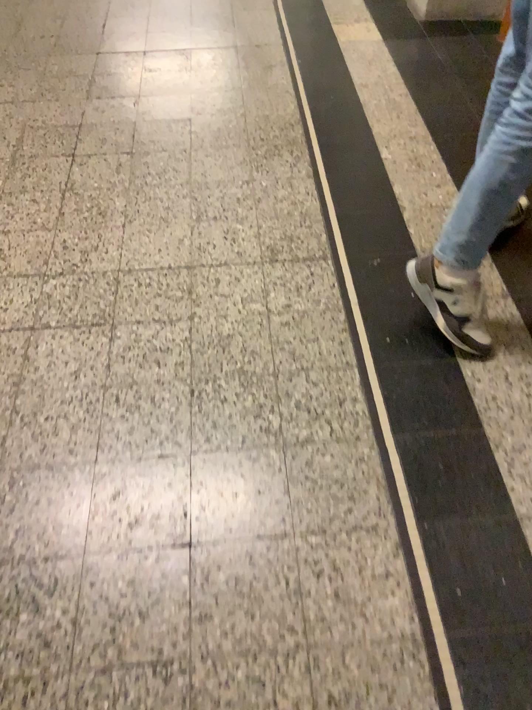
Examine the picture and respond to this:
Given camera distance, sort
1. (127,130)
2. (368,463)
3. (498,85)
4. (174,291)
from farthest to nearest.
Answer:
(127,130)
(174,291)
(498,85)
(368,463)

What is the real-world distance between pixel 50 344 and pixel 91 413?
0.26m

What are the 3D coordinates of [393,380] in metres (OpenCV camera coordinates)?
(0.30, 0.08, 1.39)

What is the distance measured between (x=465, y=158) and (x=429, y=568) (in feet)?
4.72

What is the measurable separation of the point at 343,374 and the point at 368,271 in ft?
1.23

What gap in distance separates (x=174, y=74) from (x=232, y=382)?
164cm

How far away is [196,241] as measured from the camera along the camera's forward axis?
1732 millimetres

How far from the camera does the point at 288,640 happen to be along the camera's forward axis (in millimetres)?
1021

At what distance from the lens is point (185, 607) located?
1059 mm

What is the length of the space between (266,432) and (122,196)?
1.00 meters

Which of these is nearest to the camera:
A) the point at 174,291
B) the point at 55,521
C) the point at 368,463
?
the point at 55,521

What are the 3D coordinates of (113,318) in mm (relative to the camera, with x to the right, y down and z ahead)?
(-393, -74, 1529)

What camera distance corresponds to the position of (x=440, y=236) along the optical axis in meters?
1.38

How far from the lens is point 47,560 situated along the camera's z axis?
1120mm

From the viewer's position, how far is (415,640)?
102cm

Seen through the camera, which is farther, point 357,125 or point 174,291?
point 357,125

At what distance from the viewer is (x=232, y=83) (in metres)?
2.40

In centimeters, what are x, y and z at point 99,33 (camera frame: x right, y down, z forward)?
(-76, -145, 271)

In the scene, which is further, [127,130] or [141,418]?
[127,130]

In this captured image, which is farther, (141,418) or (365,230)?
(365,230)

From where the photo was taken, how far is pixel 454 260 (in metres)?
1.34

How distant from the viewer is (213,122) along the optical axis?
2.19m

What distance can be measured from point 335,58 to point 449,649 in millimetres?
2333
